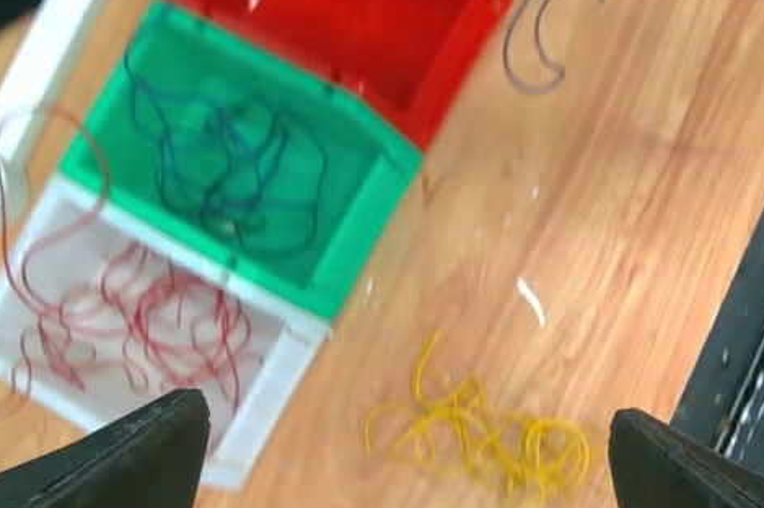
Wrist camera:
Measured along its longest side, the green plastic bin located at x=292, y=249 is about 18.2 cm.
The real width of the green plastic bin located at x=292, y=249 is roughly 11.9 cm.
